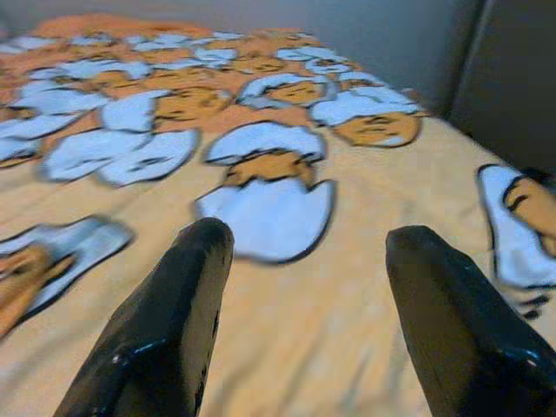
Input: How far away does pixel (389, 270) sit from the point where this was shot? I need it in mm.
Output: I'd say 106 millimeters.
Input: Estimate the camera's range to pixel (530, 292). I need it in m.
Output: That's 0.25 meters.
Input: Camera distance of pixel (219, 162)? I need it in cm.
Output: 38 centimeters from the camera.
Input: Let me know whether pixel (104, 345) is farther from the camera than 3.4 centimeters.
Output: yes
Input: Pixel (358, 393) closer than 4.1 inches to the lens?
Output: no
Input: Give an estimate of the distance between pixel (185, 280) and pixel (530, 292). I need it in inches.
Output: Around 11 inches, point to point.
